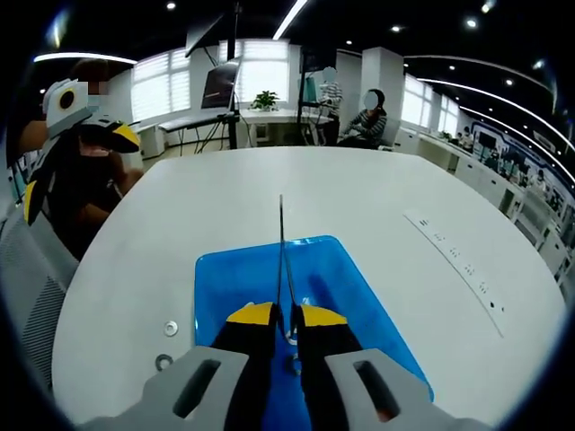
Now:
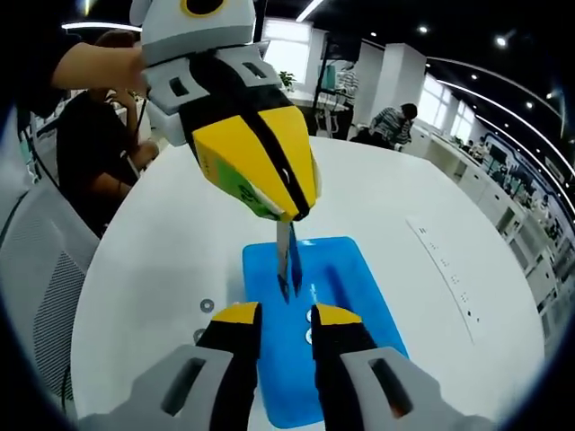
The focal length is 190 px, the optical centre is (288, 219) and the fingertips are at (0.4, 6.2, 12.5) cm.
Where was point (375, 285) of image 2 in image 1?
[365, 284]
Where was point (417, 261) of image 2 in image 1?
[422, 255]
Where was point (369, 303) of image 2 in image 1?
[360, 302]
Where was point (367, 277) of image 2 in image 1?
[355, 277]
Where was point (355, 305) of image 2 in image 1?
[341, 305]
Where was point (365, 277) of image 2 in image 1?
[353, 276]
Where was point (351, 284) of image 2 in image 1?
[339, 285]
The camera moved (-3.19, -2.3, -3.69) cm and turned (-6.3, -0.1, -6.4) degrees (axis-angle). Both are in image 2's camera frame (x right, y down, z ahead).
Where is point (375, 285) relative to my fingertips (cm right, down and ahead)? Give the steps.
Match in image 1: (365, 284)
Lens distortion: too large to triangulate
Depth: about 16.4 cm
Right of the camera: about 8.4 cm
Down from the camera: about 6.6 cm
From the fingertips = (right, down, depth) - fingertips = (8.4, 6.6, 16.4) - (0.4, 6.2, 12.5) = (8.0, 0.4, 3.9) cm
Between the fingers? no
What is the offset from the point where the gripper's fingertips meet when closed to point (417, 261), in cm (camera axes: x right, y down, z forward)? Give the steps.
Match in image 1: (422, 255)
Lens distortion: significant, but it mostly cancels in the depth
Without the rotation = (422, 255) rotated by (6.3, 0.1, 6.4) degrees = (416, 248)
Parallax in y = 248 - 261 = -13 px
Pixels from centre = 248 - 219 = 29 px
Depth = (focal length * move down - pixels from centre * move ahead) / parallax = (190 * (-2.3) - 29 * (-3.69)) / (-13) = (-437 - (-107.01)) / (-13) = -329.99 / (-13) = 25.4 cm
Right of the camera: about 21.0 cm
Down from the camera: about 7.0 cm
From the fingertips = (right, down, depth) - fingertips = (21.0, 7.0, 25.4) - (0.4, 6.2, 12.5) = (20.6, 0.8, 12.9) cm
Between the fingers? no
